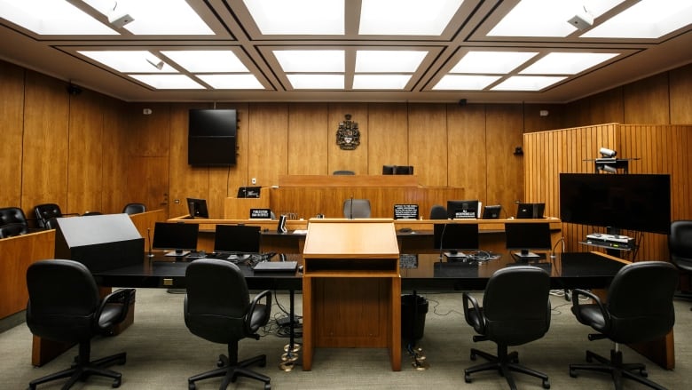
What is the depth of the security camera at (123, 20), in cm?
375.0
